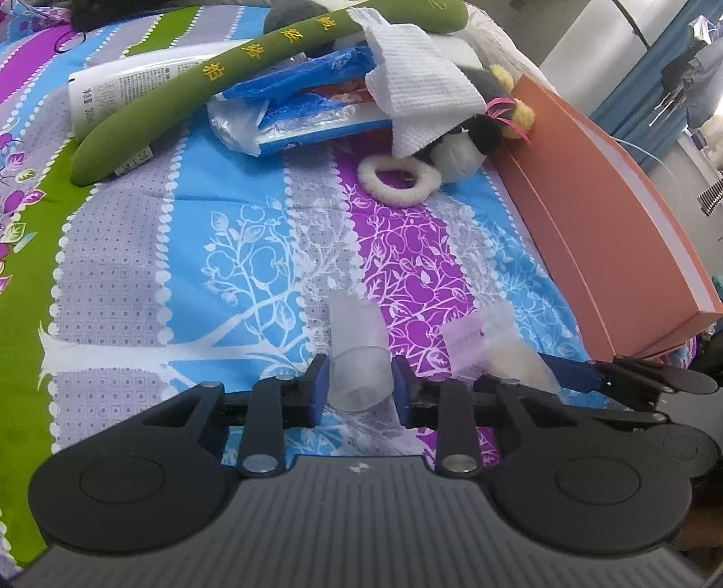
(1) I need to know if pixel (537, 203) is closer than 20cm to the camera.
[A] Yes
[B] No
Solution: B
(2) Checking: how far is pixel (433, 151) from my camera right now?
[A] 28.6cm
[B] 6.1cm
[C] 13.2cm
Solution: A
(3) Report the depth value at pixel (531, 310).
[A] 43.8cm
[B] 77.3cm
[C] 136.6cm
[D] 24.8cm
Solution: D
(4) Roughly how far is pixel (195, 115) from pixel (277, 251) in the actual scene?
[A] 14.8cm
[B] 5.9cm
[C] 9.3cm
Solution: A
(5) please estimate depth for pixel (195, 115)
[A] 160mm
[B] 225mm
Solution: B
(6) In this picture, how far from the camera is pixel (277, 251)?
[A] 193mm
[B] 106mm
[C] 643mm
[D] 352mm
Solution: A
